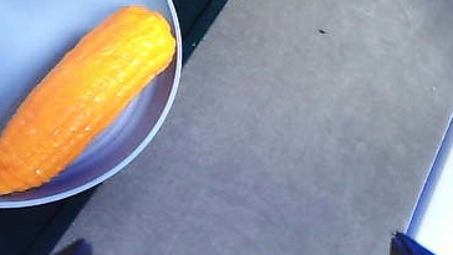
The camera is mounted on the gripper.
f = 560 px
**Starting from the middle of the photo, should the arm slide left or right to avoid the corn?**
Right

**Would turning the camera right swing it away from or toward the corn?**
Away from

